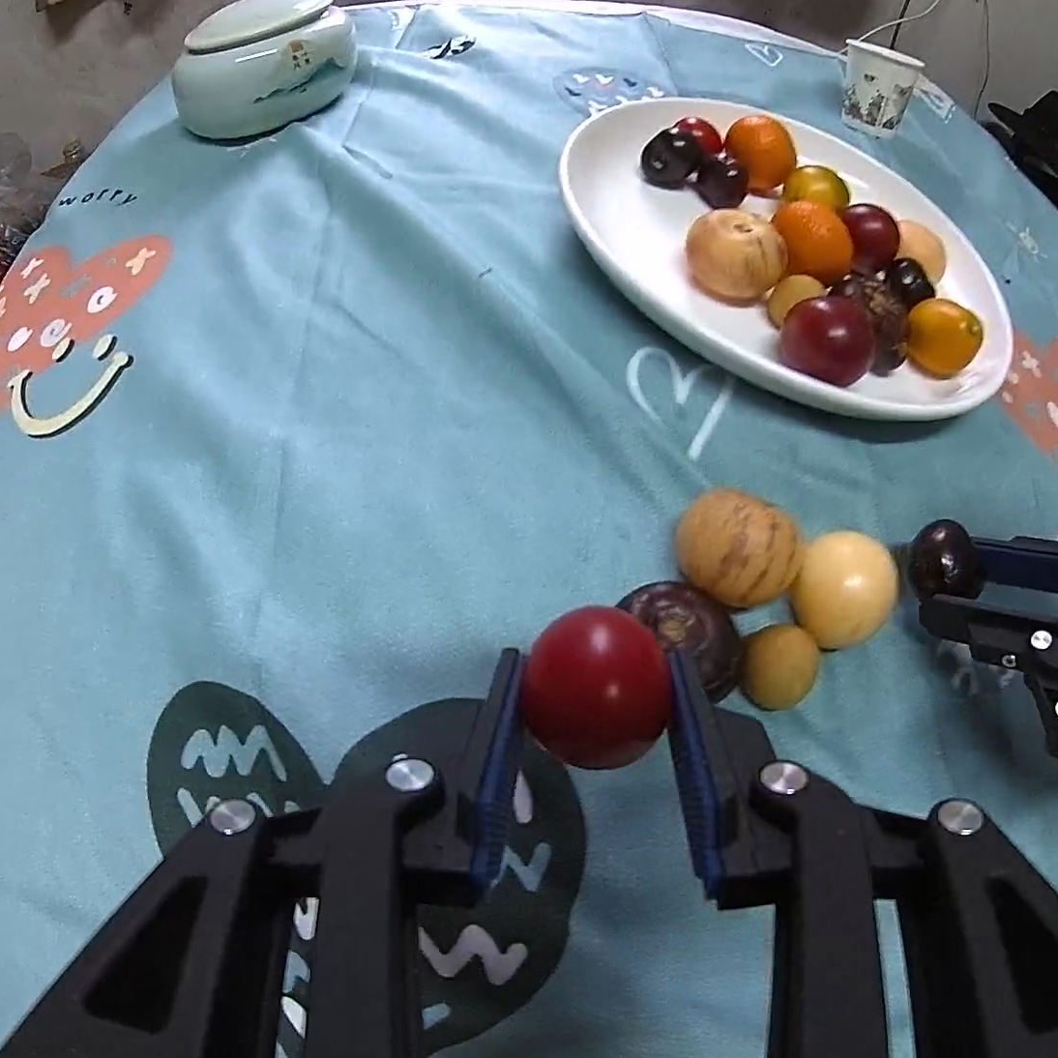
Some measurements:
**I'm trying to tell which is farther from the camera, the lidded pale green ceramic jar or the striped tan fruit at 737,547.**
The lidded pale green ceramic jar.

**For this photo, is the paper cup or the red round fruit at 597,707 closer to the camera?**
The red round fruit.

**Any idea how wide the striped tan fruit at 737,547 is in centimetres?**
4.1 cm.

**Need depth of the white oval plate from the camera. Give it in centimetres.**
28.0 cm.

